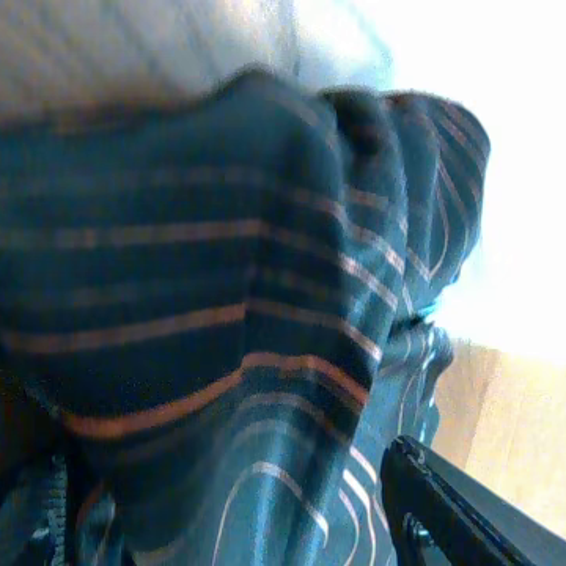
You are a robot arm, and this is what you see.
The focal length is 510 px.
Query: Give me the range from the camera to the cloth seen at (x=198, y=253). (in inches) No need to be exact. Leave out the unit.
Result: 3
